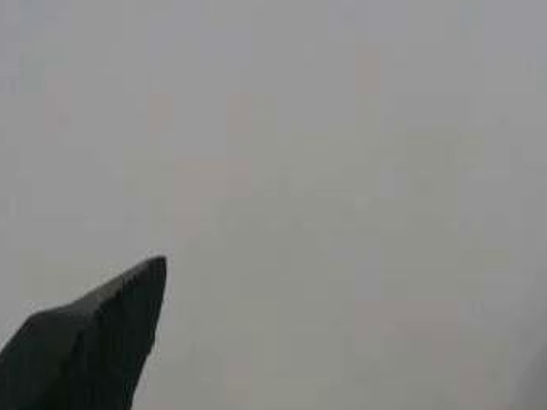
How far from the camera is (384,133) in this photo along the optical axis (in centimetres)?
44.7

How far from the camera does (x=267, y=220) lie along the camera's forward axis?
470mm

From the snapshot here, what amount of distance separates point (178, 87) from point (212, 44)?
4.1cm

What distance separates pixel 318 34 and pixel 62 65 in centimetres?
22.7

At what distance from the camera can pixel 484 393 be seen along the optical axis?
0.445 metres

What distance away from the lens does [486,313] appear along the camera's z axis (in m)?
0.440

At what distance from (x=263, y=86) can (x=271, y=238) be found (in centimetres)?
9.8

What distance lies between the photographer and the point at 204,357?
489 mm

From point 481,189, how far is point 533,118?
0.060 m

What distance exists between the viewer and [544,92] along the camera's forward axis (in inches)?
16.59

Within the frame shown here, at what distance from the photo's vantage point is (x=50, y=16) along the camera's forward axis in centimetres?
49.2

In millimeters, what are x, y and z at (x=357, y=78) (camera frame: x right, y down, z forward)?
(73, -79, 448)

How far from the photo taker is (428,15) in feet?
1.427

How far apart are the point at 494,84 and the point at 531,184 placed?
7.1 cm

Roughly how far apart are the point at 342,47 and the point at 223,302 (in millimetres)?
198

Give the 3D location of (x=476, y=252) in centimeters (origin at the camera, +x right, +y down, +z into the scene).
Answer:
(17.7, 3.1, 43.9)

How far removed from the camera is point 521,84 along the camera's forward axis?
424 mm

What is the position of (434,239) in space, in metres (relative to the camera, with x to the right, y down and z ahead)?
(0.141, 0.023, 0.444)
